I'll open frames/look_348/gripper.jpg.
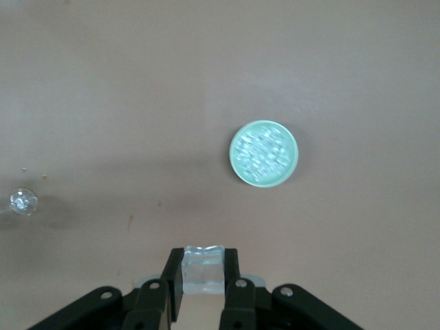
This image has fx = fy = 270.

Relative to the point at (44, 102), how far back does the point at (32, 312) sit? Around 9.4 centimetres.
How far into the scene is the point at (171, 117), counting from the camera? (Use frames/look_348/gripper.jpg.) Around 58.6 centimetres.
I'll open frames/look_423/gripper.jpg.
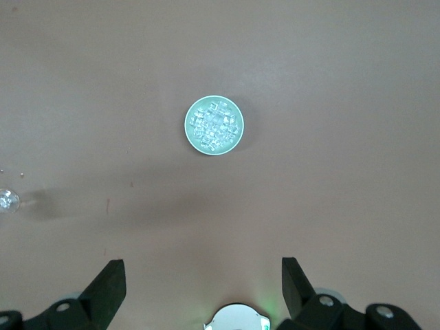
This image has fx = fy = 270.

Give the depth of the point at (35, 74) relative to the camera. Around 63.0 centimetres.
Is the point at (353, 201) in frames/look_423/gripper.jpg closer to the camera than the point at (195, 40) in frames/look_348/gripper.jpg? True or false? False.
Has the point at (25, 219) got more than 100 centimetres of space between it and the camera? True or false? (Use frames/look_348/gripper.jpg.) False.
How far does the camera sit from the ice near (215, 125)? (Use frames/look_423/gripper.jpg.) Around 62.5 centimetres.
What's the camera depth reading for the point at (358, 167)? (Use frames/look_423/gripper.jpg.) Around 67.4 centimetres.
